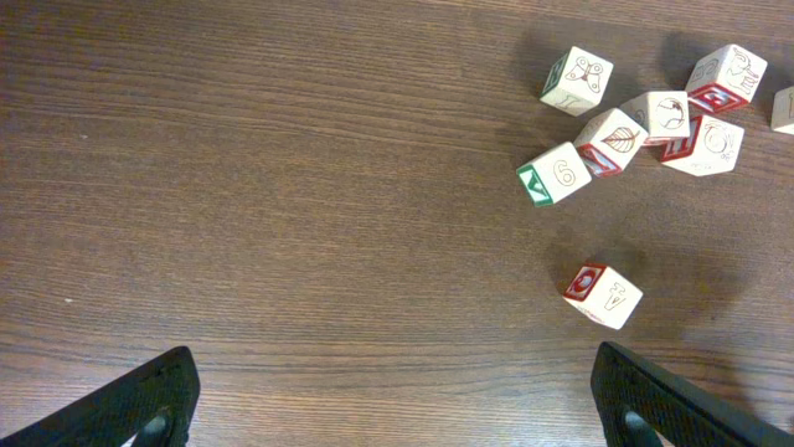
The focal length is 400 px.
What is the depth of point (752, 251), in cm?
29.9
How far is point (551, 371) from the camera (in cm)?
28.3
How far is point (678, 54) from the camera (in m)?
0.300
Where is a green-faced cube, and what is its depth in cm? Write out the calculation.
Position in the image: (555, 174)
Edges: (528, 190), (581, 159)
Span in the image = √((581 − 528)² + (190 − 159)²) = 61 px
True span ≈ 3.8 cm
Depth = focal length × true span / span in the image = 400 × 3.8 / 61 = 24.9 cm
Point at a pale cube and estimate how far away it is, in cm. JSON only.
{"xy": [572, 93], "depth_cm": 26.1}
